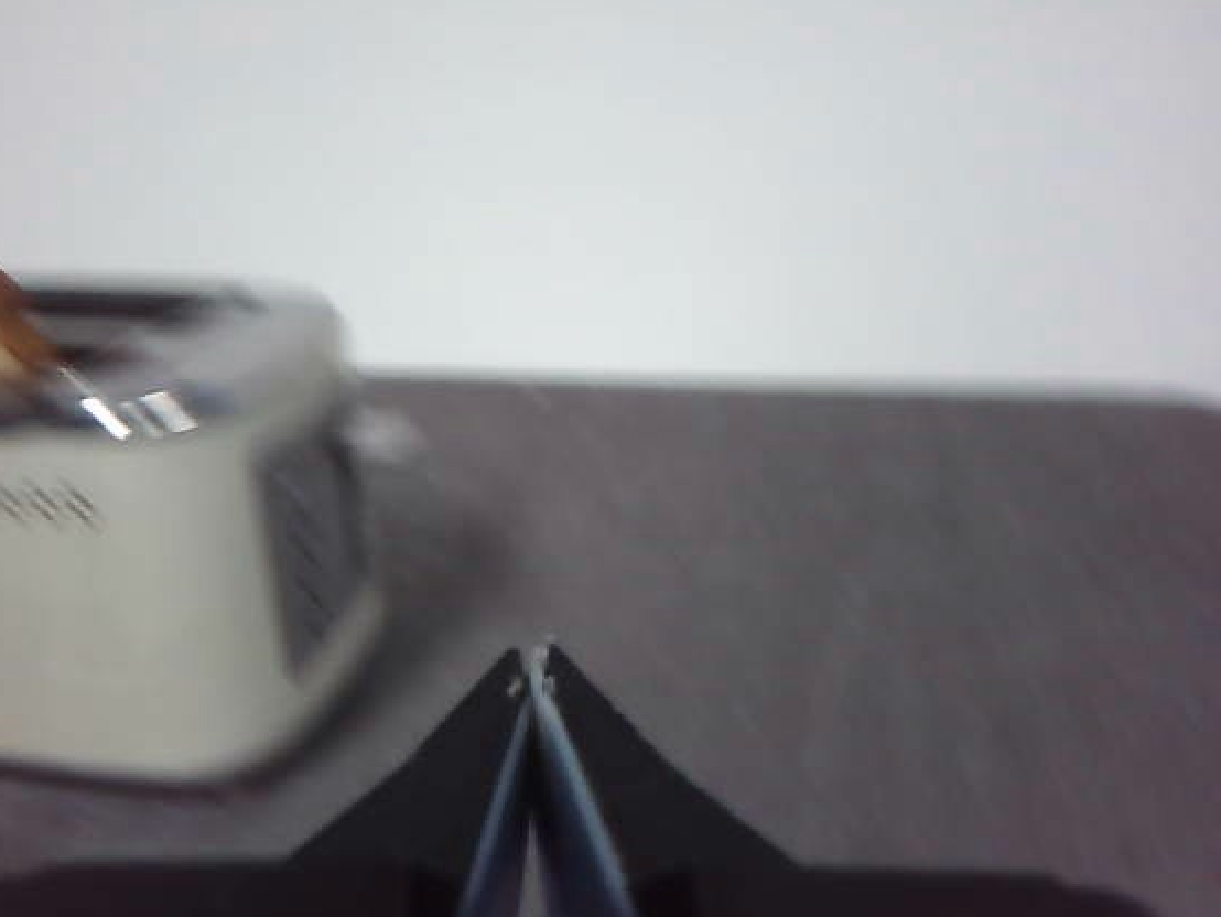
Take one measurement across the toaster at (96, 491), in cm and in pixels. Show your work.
Actual size ≈ 20.2 cm
Edge pixels: (95, 289), (98, 772)
Size in pixels = √((98 - 95)² + (772 - 289)²) = 483 px
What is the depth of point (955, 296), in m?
0.714
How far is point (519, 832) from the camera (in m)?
0.111
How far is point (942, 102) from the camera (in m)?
0.660
